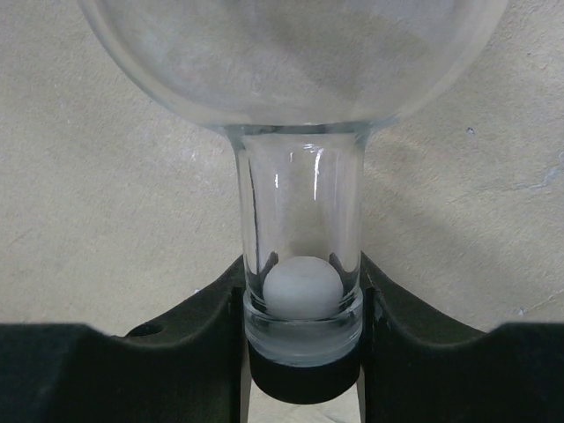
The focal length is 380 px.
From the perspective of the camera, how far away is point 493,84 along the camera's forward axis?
128mm

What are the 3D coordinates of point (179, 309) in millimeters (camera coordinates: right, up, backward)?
(-24, -23, -91)

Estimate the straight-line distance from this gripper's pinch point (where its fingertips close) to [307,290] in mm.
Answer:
55

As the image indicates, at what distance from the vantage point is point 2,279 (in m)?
0.213

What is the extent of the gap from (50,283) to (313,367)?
0.170m

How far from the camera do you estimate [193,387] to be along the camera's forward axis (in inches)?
2.41

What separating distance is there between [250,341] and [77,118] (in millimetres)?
129

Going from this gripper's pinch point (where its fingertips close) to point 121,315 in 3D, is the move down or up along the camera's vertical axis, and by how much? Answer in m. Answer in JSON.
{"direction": "down", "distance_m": 0.036}

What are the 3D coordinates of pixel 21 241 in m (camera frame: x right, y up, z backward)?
(-0.131, -0.015, -0.201)

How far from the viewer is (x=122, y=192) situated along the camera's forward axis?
17.8 centimetres

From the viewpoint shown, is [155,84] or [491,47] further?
[155,84]

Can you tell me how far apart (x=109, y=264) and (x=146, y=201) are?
4.2 centimetres

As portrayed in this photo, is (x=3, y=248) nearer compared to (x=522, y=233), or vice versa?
(x=522, y=233)

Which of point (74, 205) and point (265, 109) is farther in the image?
point (74, 205)

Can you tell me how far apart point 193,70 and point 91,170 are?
0.069m

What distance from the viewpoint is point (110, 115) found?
0.167m

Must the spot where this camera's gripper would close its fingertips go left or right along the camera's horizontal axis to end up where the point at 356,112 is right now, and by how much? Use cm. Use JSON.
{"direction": "right", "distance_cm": 1.9}

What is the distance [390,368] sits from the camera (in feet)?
0.229

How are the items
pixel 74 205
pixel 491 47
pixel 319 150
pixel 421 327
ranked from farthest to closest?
pixel 74 205
pixel 491 47
pixel 319 150
pixel 421 327

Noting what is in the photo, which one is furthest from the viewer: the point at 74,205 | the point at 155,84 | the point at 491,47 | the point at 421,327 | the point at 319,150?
the point at 74,205

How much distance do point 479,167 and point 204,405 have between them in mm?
123

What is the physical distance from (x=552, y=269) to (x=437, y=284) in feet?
0.145

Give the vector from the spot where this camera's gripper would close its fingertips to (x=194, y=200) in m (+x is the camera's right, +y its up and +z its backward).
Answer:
(-0.047, 0.022, -0.021)

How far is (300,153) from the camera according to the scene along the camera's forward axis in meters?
0.103

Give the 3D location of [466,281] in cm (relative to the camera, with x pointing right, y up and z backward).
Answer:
(7.7, -2.9, -15.3)

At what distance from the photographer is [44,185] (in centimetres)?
18.7

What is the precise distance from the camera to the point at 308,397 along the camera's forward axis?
0.097 metres
